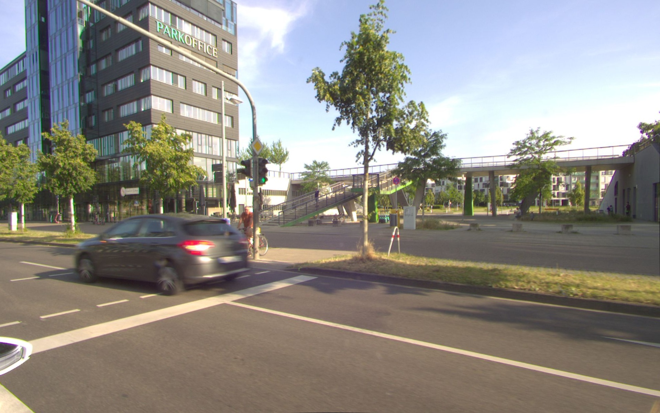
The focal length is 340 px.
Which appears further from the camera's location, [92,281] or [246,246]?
[92,281]

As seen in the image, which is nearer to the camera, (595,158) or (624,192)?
(595,158)

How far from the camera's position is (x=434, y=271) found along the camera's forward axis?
25.1 ft

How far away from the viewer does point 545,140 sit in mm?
32565

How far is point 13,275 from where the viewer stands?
8049 millimetres

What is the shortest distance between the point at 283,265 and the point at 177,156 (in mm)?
7899

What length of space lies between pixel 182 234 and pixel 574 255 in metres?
12.8

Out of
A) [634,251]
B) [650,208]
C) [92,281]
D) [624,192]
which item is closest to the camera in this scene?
[92,281]

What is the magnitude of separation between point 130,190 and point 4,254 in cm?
3085

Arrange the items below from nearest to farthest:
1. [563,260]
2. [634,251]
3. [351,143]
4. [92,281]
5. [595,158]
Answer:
[92,281]
[351,143]
[563,260]
[634,251]
[595,158]

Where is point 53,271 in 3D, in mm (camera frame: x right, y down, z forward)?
(-7159, 1447, 8722)

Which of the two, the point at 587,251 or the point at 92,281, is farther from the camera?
the point at 587,251

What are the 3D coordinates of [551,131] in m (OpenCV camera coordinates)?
(20.94, -7.38, 31.99)

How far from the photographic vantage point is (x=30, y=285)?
7089 mm

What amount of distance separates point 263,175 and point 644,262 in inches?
480

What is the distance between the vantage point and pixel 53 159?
59.8ft

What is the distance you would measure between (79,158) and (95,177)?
1.60m

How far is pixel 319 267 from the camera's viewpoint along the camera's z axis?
863 centimetres

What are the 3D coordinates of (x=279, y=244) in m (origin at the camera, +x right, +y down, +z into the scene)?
(-2.50, 1.50, 16.63)

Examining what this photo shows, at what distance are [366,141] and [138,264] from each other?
20.2 ft

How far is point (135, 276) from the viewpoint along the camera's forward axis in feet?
21.7

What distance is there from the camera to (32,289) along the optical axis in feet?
21.8

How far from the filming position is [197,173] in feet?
50.5
